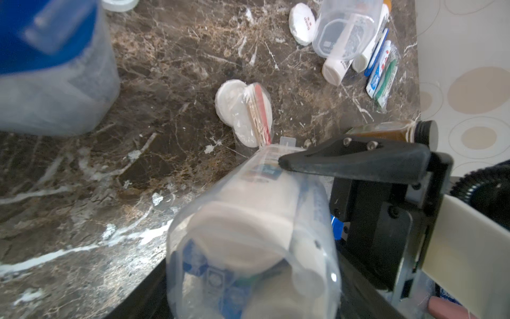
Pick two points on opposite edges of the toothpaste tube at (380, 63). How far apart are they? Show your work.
Real size ≈ 10.7 cm
Endpoints: (368, 94), (390, 40)
Apparent size = √((390 - 368)² + (94 - 40)²) = 58 px
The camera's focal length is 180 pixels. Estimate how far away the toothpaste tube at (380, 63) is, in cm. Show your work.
Depth = focal length × real size / apparent size = 180 × 10.7 / 58 = 33.2 cm
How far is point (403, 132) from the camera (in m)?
0.237
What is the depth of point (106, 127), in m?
0.138
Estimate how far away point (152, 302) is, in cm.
6.6
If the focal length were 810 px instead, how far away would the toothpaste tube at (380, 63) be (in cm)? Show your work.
Depth = focal length × real size / apparent size = 810 × 10.7 / 58 = 149.4 cm
